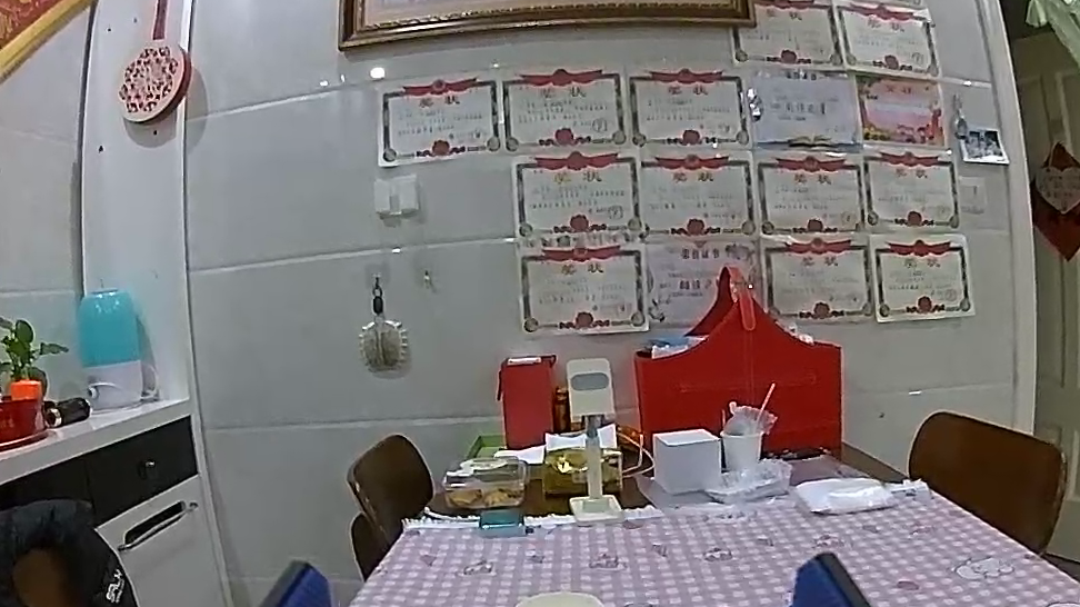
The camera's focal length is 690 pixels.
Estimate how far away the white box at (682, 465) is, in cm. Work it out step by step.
Actual size: about 11.3 cm
Edge pixels: (652, 467), (720, 464)
Size in the image = sqrt((720 - 652)^2 + (467 - 464)^2) = 68 px
Distance from the camera = focal length * actual size / size in the image = 690 * 11.3 / 68 = 114.7 cm
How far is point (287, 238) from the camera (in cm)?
149.4
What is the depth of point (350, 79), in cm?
144.5
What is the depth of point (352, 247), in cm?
149.4
